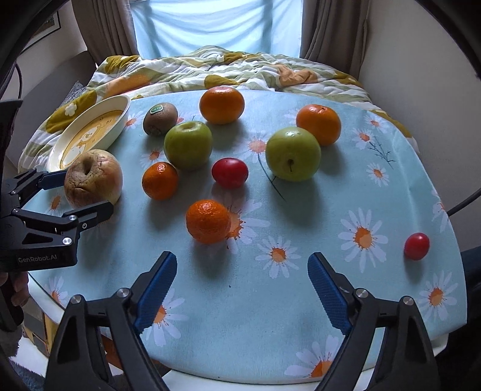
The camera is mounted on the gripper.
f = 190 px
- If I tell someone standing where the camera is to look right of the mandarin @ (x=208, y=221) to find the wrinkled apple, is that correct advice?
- no
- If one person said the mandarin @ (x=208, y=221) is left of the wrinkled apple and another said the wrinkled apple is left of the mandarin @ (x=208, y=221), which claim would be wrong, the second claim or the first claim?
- the first claim
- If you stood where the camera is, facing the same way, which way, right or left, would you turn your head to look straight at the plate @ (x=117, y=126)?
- left
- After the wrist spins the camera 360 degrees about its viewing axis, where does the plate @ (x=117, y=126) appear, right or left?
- left
